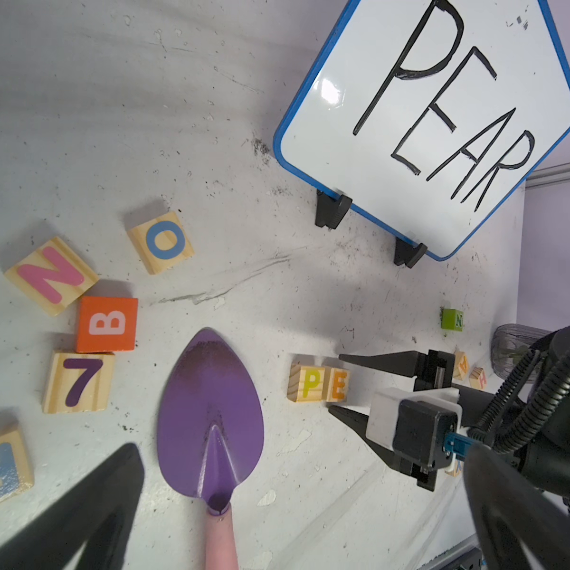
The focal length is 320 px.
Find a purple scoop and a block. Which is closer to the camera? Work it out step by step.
Purple scoop: at (212, 422), depth ≈ 21.6 cm
Block: at (53, 276), depth ≈ 17.0 cm
Compare the depths: 17.0 < 21.6
Closer: block
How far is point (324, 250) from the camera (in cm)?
32.2
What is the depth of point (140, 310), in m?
0.210
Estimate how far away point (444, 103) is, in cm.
28.3
